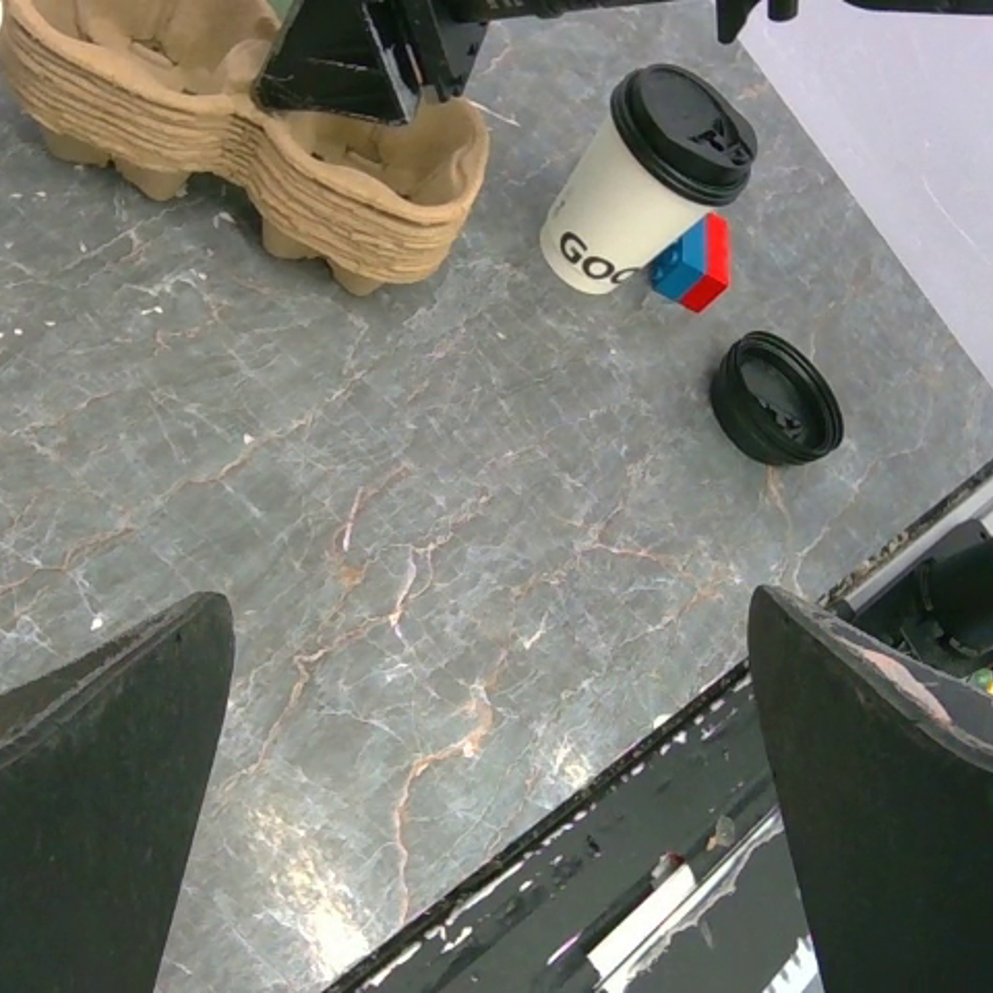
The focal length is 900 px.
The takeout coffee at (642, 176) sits 38.6 cm from the gripper's fingertips.
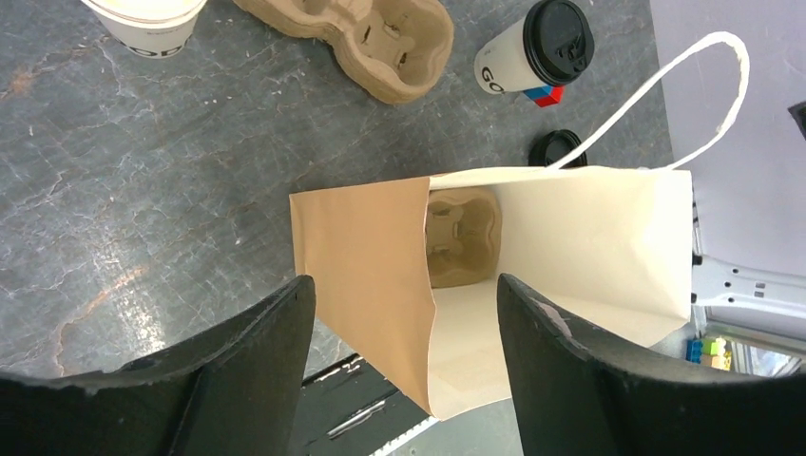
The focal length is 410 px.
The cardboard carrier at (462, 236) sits 34.0 cm from the gripper's fingertips.
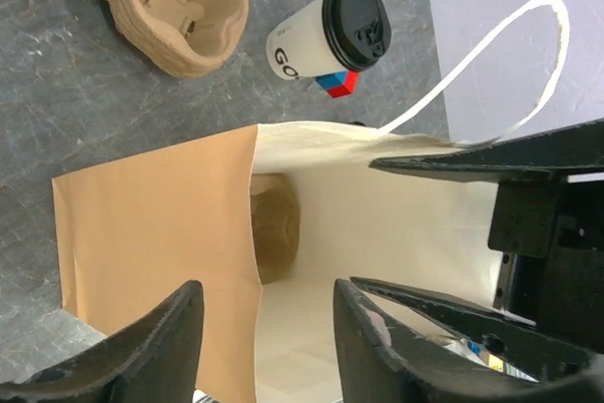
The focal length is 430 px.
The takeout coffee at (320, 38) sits 34.9 cm from the gripper's fingertips.
